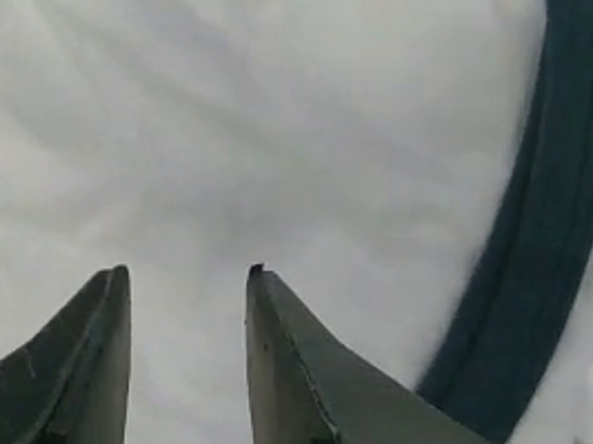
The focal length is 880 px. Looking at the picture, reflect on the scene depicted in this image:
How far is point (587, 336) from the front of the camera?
218mm

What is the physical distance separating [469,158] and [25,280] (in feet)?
0.409

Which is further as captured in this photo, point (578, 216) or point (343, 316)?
point (343, 316)

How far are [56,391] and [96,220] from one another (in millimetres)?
149

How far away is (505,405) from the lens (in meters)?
0.217

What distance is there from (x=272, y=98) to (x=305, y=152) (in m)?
0.016

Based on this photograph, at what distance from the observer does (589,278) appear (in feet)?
0.705

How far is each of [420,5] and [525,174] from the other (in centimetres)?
4.6

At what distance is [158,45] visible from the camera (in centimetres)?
22.2

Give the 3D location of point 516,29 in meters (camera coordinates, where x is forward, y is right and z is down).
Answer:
(0.207, 0.050, -0.044)

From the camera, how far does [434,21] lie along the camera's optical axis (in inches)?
8.24

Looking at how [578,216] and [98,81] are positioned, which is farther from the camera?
[98,81]

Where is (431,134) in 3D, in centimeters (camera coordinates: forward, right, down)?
(21.5, 3.2, -2.1)

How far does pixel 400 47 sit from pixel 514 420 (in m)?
0.093

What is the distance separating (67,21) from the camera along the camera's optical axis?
225mm

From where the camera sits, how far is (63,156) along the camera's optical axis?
23.2 centimetres

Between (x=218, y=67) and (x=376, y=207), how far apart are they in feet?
0.173

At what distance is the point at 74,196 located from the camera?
234 millimetres

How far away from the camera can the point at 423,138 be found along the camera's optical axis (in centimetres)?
21.5

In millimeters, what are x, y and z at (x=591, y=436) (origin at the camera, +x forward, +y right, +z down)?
(222, 71, 52)
